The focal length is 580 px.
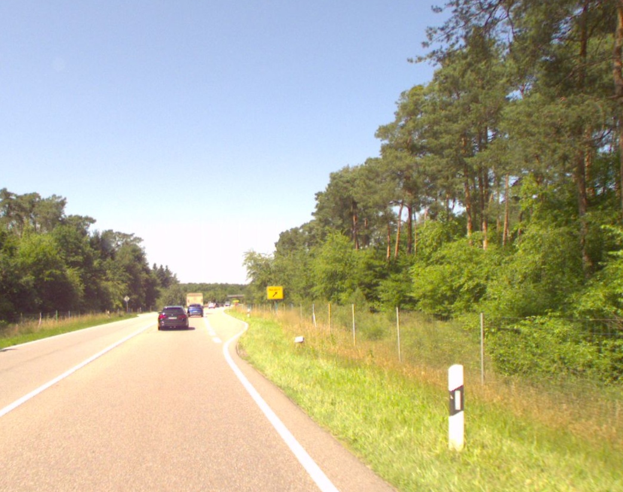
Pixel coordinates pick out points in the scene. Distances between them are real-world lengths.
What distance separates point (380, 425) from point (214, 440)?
76.0 inches

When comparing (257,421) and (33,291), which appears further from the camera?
(33,291)

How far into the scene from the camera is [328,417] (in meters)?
7.66

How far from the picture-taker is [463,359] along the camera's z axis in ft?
60.0

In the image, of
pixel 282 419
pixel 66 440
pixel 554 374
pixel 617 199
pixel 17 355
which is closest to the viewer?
pixel 66 440

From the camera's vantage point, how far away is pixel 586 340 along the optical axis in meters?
15.8

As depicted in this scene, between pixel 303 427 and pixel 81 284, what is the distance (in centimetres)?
6641

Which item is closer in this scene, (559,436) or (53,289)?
(559,436)

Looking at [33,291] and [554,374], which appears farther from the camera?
[33,291]

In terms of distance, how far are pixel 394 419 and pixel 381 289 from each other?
52280 millimetres

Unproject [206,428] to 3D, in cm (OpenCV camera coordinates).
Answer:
(-128, 219, 684)

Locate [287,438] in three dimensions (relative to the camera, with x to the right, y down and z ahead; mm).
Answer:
(-300, 2164, 6566)

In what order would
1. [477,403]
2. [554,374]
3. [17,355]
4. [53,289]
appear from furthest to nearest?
[53,289]
[17,355]
[554,374]
[477,403]

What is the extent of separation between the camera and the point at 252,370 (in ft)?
43.2

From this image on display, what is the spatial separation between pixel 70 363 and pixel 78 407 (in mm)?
6848

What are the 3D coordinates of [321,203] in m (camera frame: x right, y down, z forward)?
(0.51, -5.47, 80.87)

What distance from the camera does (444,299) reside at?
1712 inches

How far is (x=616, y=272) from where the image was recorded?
16.7m

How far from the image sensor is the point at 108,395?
901cm

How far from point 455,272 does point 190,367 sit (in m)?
28.4

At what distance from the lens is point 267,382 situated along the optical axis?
11.2 meters

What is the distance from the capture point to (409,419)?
7.40m

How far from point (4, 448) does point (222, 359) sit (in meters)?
10.4
